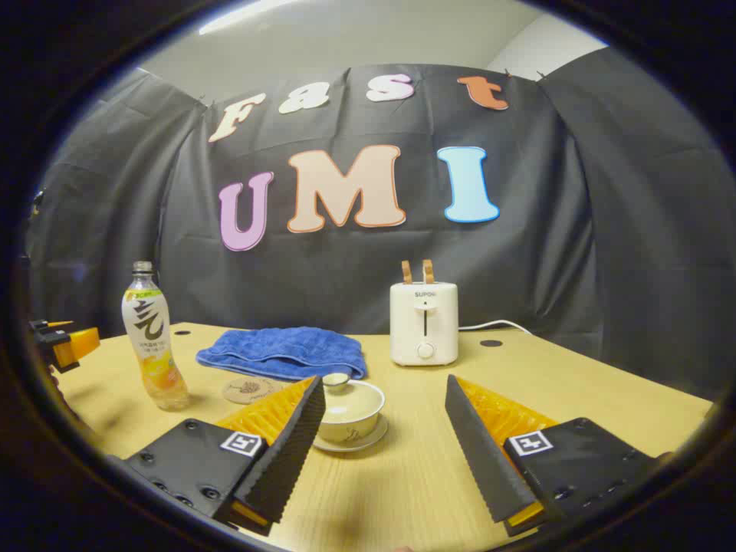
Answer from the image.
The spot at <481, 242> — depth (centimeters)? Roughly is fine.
The depth is 74 centimeters.
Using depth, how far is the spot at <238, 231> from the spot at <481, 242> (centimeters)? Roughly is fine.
It's about 92 centimeters.
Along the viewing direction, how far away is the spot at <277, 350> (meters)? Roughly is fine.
That's 0.43 meters.
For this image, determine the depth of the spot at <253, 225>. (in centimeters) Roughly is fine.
About 87 centimeters.
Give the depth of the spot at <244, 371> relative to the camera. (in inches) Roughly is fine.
About 15 inches.
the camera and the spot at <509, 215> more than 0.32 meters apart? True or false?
true
